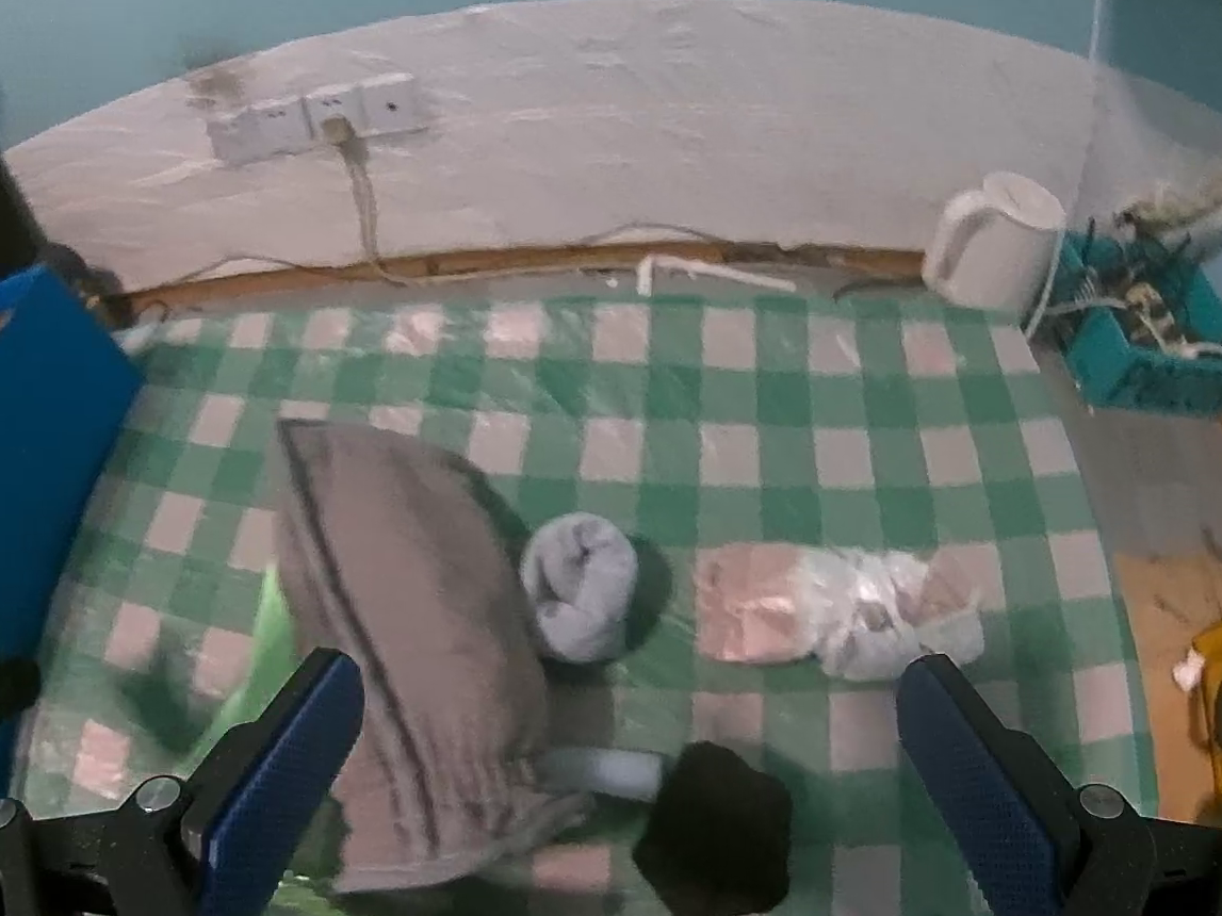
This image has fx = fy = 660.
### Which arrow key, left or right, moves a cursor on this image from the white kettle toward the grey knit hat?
left

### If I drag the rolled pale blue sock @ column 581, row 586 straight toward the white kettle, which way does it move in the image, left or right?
right

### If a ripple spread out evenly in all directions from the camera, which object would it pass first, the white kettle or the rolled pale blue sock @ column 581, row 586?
the rolled pale blue sock

